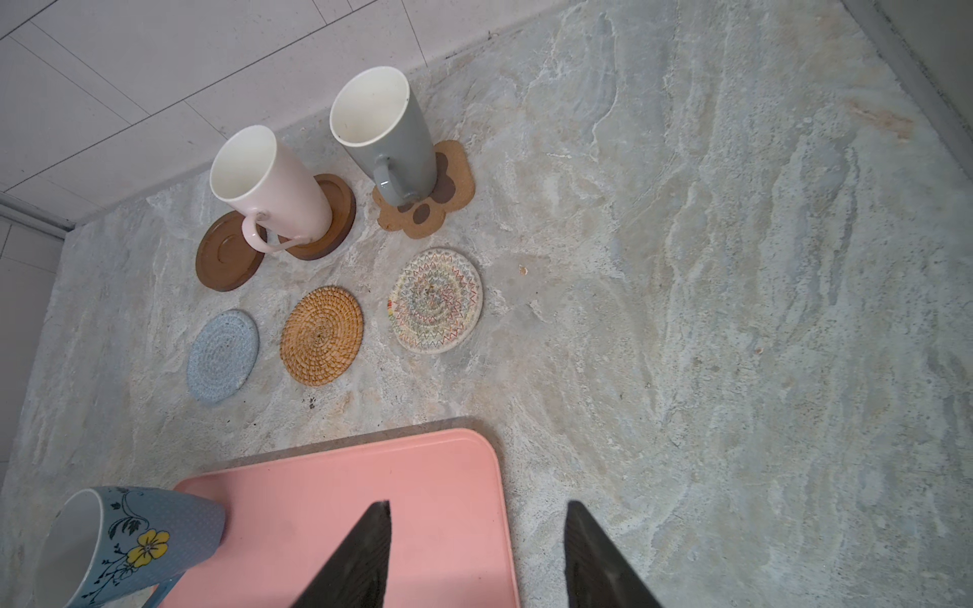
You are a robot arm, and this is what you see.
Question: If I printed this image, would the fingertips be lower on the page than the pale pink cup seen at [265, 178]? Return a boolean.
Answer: True.

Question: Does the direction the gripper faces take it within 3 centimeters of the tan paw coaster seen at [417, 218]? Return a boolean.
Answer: false

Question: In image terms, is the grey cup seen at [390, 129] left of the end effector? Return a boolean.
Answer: true

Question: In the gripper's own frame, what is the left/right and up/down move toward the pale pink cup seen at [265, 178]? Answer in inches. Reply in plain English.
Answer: The alignment correction needed for the pale pink cup seen at [265, 178] in the tool frame is 7.3 inches left and 2.4 inches up.

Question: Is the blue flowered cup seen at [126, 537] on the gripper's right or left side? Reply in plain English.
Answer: The blue flowered cup seen at [126, 537] lies to the gripper's left.

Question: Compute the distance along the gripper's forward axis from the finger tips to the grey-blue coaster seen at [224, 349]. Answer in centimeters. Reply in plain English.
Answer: Moving straight along its axis, the tool tip reaches the level of the grey-blue coaster seen at [224, 349] after 30.7 centimeters.

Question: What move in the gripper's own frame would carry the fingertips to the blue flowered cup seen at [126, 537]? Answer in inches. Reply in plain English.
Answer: Using the gripper's own axes, the move from the fingertips to the blue flowered cup seen at [126, 537] is 10.5 inches left, 6.7 inches down and 4.4 inches forward.

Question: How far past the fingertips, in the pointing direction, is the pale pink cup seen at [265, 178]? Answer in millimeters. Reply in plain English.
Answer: Counting only the direction the gripper points, the pale pink cup seen at [265, 178] is ahead of the jaw tips by 284 millimeters.

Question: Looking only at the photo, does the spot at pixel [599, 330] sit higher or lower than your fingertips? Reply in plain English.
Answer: The spot at pixel [599, 330] is higher in the photo.

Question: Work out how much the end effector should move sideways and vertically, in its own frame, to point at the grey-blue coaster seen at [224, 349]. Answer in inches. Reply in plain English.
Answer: To center the grey-blue coaster seen at [224, 349] on the tool axis, the gripper moves 11.6 inches left and 4.9 inches down.

